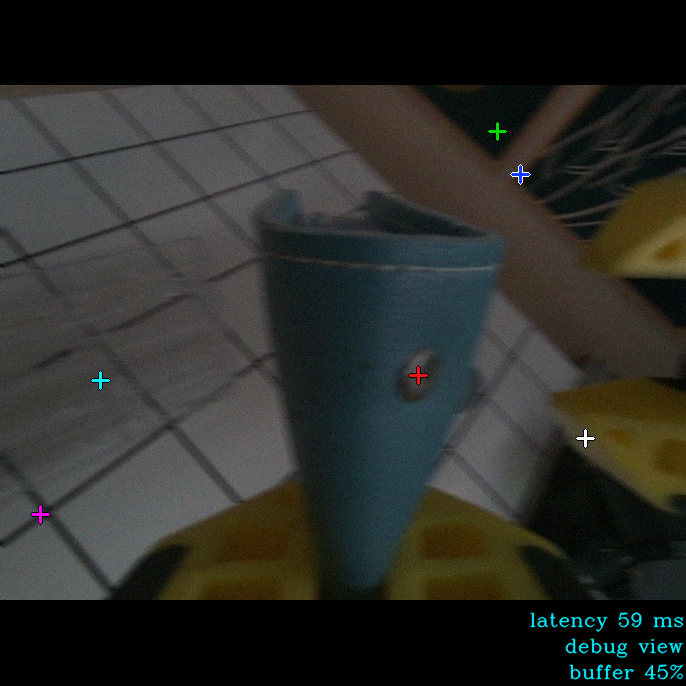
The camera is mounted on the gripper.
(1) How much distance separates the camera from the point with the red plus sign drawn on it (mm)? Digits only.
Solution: 48
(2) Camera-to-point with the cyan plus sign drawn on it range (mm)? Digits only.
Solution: 346
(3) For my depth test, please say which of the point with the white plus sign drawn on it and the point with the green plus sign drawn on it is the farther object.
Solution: point with the green plus sign drawn on it
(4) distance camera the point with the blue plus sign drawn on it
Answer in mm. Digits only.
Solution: 618
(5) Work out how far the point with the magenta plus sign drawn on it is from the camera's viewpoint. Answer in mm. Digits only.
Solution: 286
